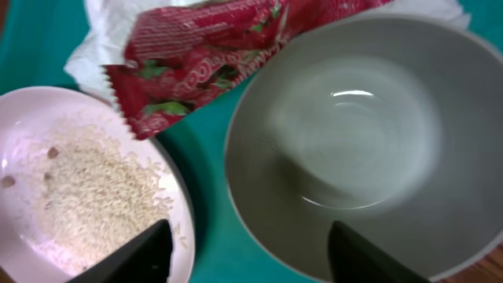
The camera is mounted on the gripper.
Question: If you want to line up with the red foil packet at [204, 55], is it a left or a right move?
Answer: left

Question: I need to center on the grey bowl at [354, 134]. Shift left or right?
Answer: right

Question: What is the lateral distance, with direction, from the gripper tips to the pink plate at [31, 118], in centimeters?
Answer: left by 15.5

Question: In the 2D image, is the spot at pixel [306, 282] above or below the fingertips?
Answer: Below

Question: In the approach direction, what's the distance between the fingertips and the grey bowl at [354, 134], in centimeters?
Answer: 6.1

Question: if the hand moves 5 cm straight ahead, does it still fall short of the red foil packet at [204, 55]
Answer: No

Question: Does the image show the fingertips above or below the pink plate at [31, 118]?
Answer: Below

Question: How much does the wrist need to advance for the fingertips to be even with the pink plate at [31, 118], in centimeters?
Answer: 9.7

